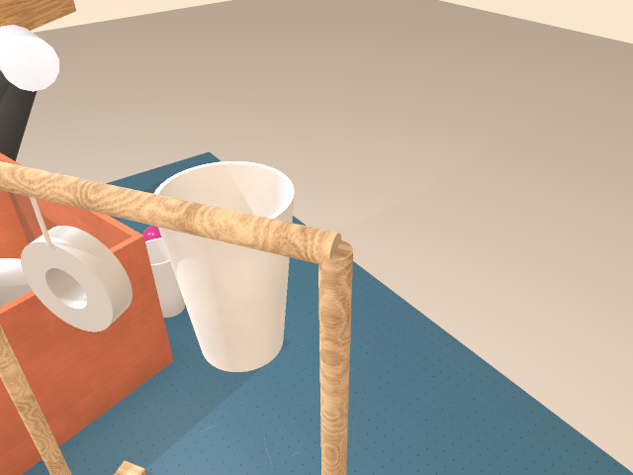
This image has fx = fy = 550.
dist the cup seen at x=229, y=274 to the point at x=439, y=93?
1) 5.4 meters 2) 8.6 meters 3) 13.9 meters 4) 3.3 meters
Answer:
4
dist the point at x=570, y=328 to the point at x=70, y=65?
1) 5.5 meters 2) 3.7 meters 3) 8.1 meters
Answer:
2
dist the point at x=57, y=67 to the point at x=171, y=313?
1) 0.8 meters 2) 0.5 meters
Answer:
2
dist the point at x=600, y=470 to the point at x=437, y=273?
1) 2.0 meters 2) 1.3 meters
Answer:
2
which one is more distant the point at x=437, y=273 or the point at x=57, y=67
1) the point at x=57, y=67 2) the point at x=437, y=273
Answer:
2
I need to know if the point at x=439, y=93 is closer than 2 meters to the camera.
1) No 2) Yes
Answer:
1
